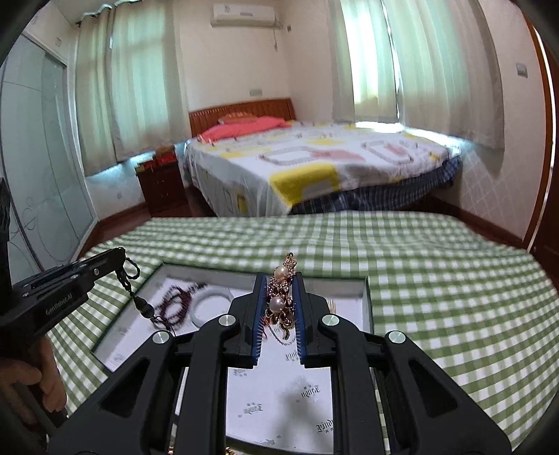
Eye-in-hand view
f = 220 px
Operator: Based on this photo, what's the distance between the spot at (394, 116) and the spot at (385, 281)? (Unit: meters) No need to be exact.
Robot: Close to 1.7 m.
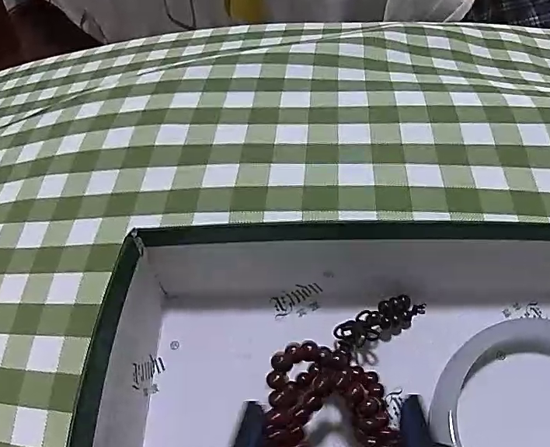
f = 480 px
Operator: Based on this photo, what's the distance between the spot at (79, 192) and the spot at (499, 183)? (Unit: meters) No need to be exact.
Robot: Close to 0.2 m.
